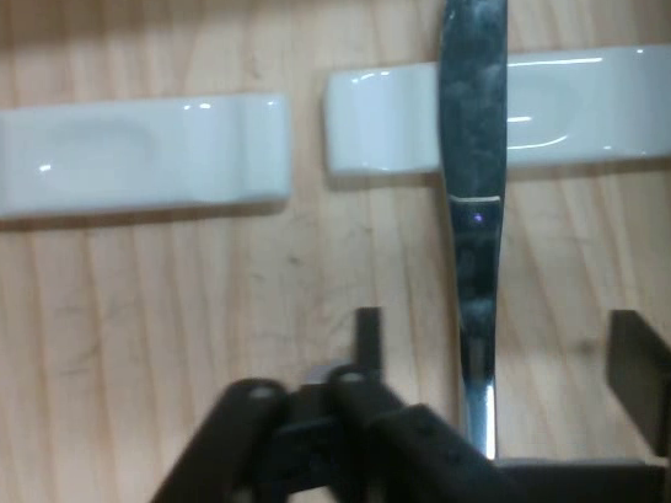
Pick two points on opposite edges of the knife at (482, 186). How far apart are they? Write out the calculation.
Physical span ≈ 1.8 cm
Edge pixels: (445, 186), (505, 187)
Span in pixels = √((505 - 445)² + (187 - 186)²) = 60 px
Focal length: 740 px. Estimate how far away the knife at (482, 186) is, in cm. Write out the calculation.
Distance from the camera = focal length × physical span / span in pixels = 740 × 1.8 / 60 = 22.2 cm
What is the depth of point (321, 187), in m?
0.229
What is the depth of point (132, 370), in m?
0.228
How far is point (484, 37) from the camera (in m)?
0.221
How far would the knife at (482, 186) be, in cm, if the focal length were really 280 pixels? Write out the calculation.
Distance from the camera = focal length × physical span / span in pixels = 280 × 1.8 / 60 = 8.4 cm
